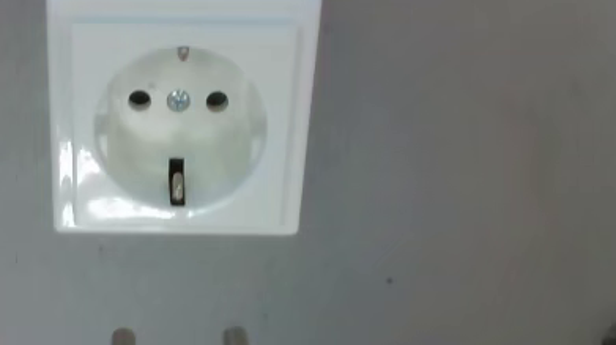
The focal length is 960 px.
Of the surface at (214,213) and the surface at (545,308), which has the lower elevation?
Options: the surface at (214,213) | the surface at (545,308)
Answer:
the surface at (545,308)
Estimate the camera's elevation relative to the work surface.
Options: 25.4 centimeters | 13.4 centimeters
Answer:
25.4 centimeters
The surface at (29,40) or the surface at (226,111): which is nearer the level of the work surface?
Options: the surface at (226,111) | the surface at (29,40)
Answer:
the surface at (29,40)
